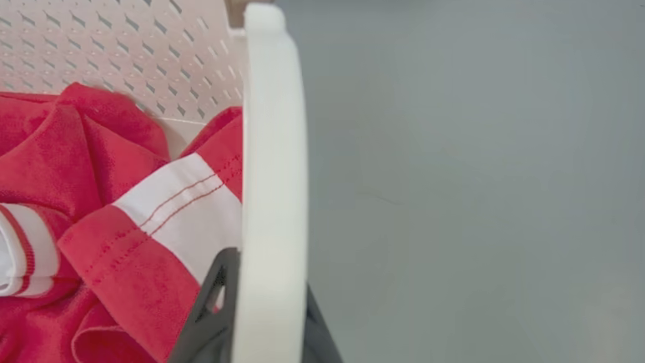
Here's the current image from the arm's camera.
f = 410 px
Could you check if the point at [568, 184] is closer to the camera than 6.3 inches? no
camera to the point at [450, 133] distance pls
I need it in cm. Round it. 23 centimeters
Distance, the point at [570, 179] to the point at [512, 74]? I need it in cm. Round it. 6 centimeters
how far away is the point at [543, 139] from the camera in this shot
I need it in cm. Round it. 23 centimeters
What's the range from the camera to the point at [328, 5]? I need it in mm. 240 millimeters
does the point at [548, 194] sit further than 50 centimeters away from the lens no
